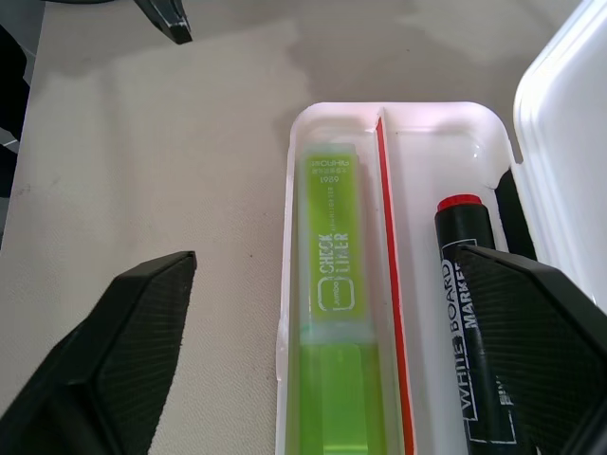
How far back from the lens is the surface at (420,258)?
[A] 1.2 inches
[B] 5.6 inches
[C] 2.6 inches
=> [B]
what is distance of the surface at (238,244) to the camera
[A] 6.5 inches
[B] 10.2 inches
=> [A]
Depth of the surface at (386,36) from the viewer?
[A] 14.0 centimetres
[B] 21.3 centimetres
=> [B]
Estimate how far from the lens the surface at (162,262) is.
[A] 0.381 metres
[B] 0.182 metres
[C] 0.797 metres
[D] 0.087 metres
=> [D]
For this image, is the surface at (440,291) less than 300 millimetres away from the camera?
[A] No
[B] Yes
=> [B]
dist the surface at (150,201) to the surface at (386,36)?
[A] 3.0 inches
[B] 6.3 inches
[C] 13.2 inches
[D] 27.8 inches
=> [B]
